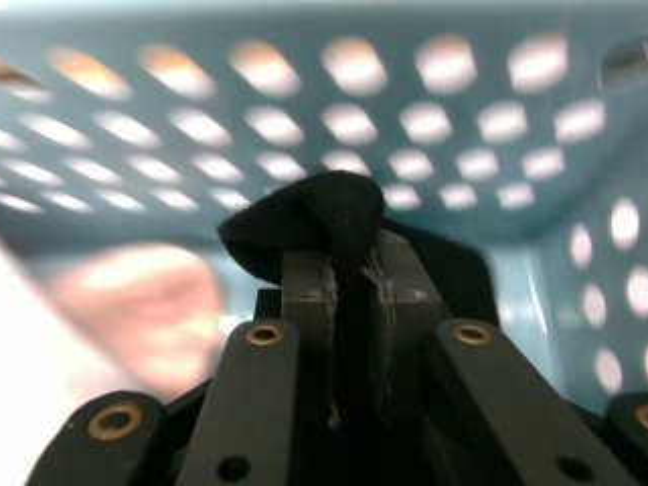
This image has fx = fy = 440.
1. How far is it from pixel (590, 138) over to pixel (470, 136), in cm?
approx 2.4 cm
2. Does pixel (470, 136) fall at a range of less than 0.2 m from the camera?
Yes
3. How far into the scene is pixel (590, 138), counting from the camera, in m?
0.092 m, roughly.
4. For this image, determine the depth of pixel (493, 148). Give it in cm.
The depth is 9.6 cm.
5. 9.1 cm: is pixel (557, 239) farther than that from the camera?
Yes
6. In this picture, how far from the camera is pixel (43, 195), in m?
Estimated at 0.113 m.
